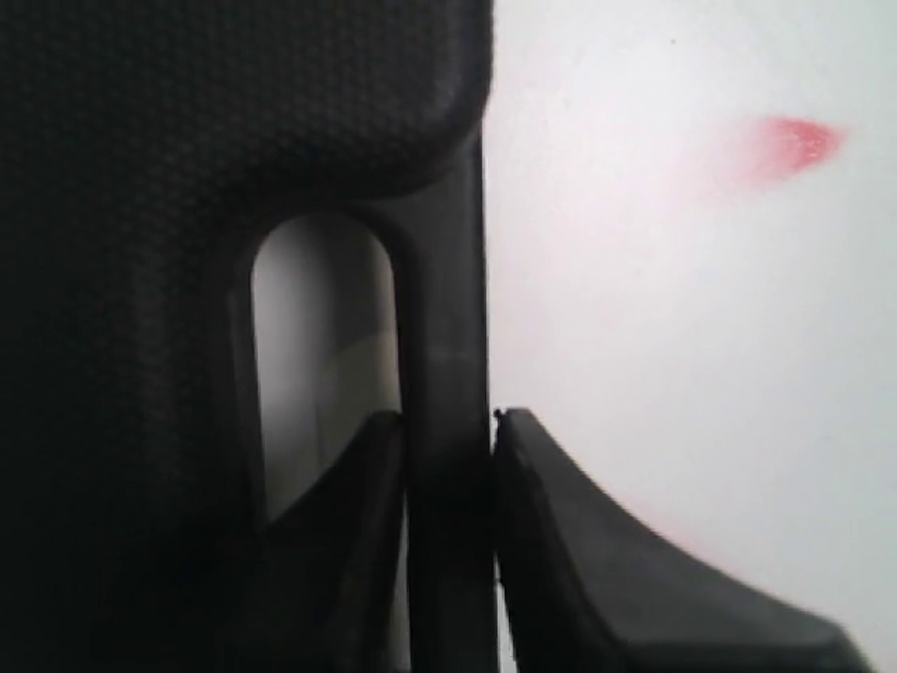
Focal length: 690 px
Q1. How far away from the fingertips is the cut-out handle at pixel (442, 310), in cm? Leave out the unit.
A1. 3.8

